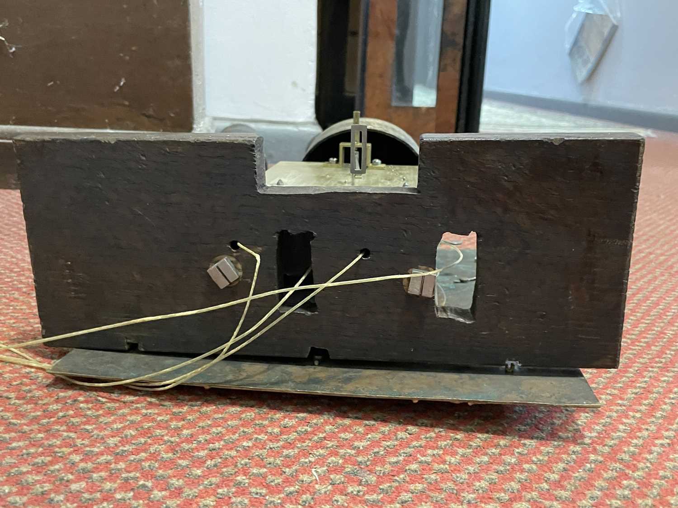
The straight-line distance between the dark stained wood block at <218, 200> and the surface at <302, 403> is 11.9 cm.
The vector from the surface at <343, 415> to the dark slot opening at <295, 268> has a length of 9.6 cm.
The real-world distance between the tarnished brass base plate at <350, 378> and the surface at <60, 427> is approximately 15.4 cm.
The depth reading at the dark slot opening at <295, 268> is 51.7 cm.
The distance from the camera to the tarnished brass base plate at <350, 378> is 47.6 cm.
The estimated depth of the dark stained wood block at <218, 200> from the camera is 46.7 cm.
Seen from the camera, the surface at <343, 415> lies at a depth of 46.8 cm.
